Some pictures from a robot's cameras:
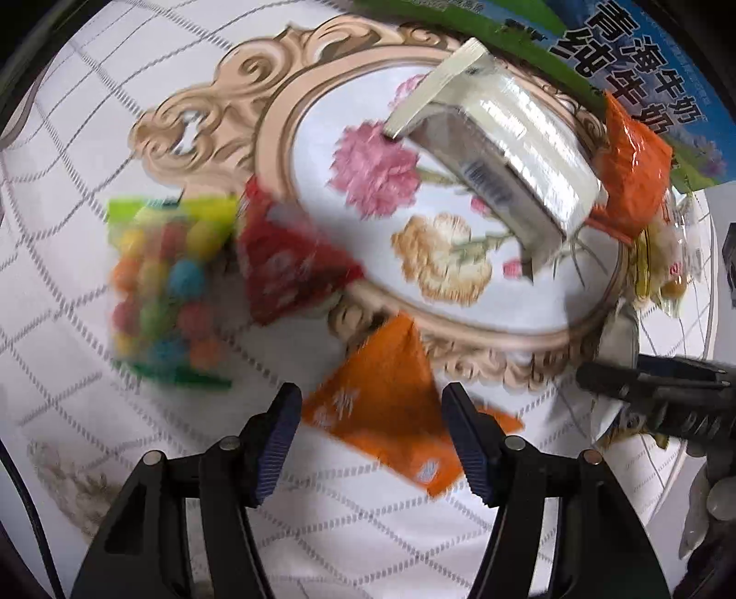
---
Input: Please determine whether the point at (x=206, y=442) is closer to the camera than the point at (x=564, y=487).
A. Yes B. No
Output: B
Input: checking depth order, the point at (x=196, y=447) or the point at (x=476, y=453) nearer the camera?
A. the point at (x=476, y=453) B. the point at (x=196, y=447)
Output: A
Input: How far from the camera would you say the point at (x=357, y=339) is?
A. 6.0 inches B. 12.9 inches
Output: A
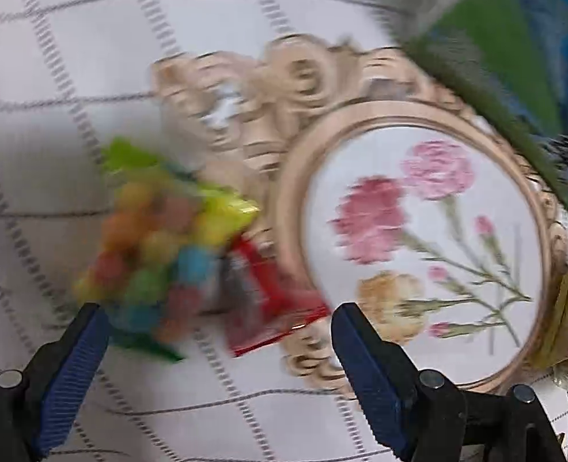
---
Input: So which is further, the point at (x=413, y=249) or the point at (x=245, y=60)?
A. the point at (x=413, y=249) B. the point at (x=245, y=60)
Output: A
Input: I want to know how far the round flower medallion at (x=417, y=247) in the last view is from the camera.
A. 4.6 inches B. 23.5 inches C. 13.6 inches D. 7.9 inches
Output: D
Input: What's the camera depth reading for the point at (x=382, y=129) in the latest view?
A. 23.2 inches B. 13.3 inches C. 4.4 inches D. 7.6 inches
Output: D
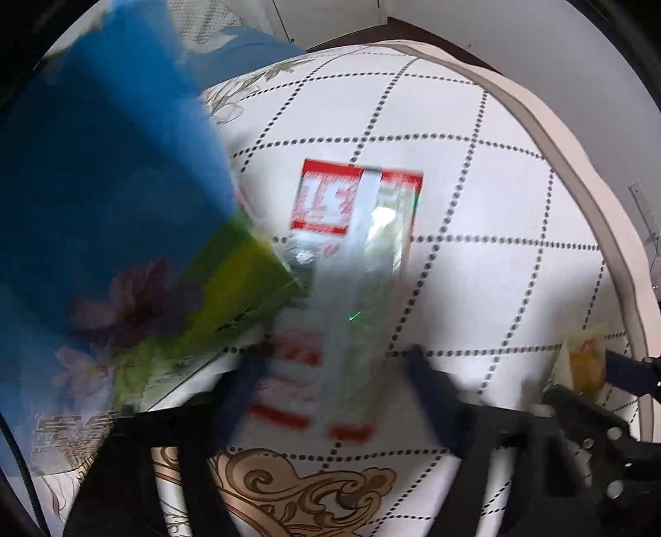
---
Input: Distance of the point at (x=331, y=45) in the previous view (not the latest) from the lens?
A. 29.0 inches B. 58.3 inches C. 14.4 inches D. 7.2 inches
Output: D
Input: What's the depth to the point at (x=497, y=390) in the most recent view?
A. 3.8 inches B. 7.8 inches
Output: A
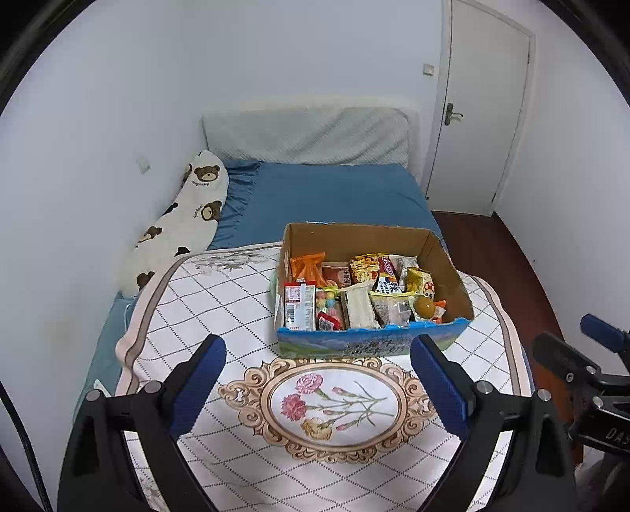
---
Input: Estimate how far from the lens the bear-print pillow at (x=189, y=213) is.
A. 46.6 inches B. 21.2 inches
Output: A
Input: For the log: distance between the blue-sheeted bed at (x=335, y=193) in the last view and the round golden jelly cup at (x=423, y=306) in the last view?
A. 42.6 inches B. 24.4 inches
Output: A
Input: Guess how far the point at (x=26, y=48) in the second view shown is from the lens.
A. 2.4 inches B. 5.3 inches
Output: B
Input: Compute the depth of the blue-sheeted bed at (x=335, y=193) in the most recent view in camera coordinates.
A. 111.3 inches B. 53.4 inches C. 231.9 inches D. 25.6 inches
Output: B
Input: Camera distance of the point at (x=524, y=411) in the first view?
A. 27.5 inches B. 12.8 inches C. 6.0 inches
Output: C
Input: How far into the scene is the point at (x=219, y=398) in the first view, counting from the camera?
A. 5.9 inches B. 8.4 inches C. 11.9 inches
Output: A
